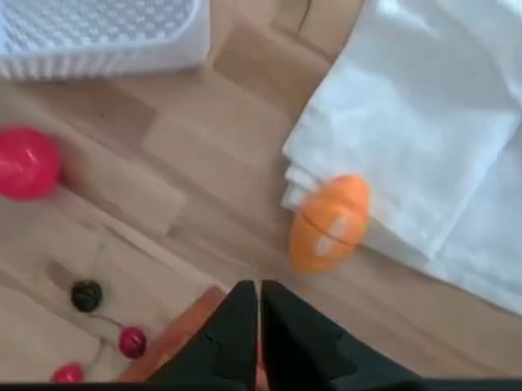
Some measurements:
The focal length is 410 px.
To centre the white cloth at x=496, y=218 by extending the frame, which side should I extend, left or right?
Answer:
right
If a tag for the gripper must sit beside it facing away from the orange toy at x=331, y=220, should it go on the gripper's right or left side?
Answer:
left
